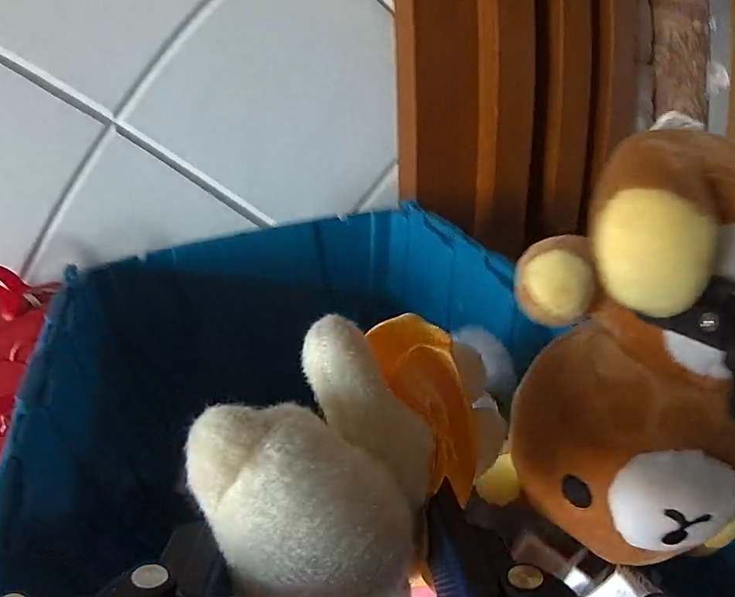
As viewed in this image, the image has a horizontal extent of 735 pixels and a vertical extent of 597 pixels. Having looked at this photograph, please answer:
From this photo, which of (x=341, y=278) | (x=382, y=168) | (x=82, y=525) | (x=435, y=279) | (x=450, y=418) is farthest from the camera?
(x=382, y=168)

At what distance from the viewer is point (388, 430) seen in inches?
3.99

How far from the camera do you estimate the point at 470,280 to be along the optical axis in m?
0.427

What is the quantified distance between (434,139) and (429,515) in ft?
2.156

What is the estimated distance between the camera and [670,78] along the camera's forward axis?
0.811 m

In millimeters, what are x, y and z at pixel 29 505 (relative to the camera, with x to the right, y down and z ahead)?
(-176, 102, 185)

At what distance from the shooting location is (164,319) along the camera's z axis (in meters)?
0.493

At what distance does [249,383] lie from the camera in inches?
21.99

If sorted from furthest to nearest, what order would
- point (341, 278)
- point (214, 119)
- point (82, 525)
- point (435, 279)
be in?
point (214, 119)
point (341, 278)
point (435, 279)
point (82, 525)

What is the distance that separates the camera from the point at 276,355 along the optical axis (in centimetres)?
55.9

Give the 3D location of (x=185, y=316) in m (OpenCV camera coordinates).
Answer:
(-0.201, 0.017, 0.501)

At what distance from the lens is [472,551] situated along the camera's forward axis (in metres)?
0.084

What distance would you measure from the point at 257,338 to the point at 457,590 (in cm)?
48.7

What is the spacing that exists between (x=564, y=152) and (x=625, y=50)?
0.268 meters

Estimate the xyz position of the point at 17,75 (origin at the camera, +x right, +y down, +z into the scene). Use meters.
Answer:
(-0.472, -0.335, 0.481)

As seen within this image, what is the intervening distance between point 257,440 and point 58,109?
0.670 metres

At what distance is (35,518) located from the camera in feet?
0.608

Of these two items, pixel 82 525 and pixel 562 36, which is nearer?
pixel 82 525

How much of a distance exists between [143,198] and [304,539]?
26.52 inches

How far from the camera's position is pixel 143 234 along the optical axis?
663mm

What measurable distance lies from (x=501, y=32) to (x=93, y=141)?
0.601 meters

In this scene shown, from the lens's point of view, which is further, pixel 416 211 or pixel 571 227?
pixel 571 227
